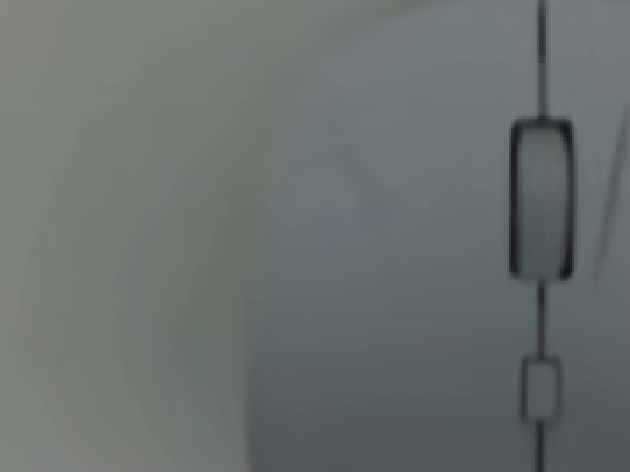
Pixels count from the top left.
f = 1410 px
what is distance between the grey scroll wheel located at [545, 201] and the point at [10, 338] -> approximately 0.059 m
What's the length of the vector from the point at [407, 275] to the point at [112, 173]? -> approximately 0.033 m
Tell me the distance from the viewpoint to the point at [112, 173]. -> approximately 0.151 m
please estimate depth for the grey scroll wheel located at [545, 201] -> approximately 0.146 m
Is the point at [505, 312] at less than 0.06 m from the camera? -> no
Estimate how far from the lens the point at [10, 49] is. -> approximately 0.148 m
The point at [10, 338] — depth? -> approximately 0.152 m
